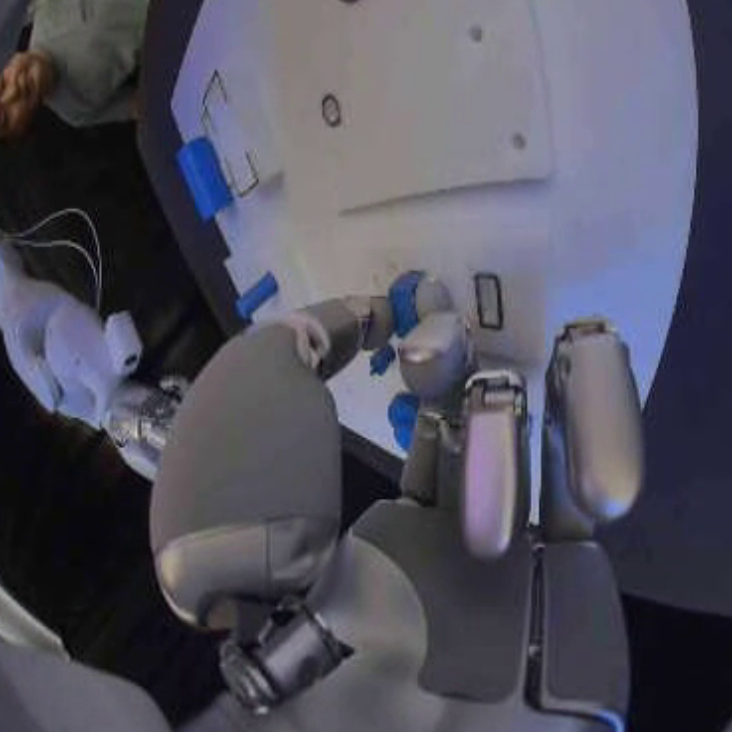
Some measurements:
depth to pixel (x=518, y=185) (centimeters) ... 7.6
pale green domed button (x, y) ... no pale green domed button visible
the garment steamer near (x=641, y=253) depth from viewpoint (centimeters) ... garment steamer not visible
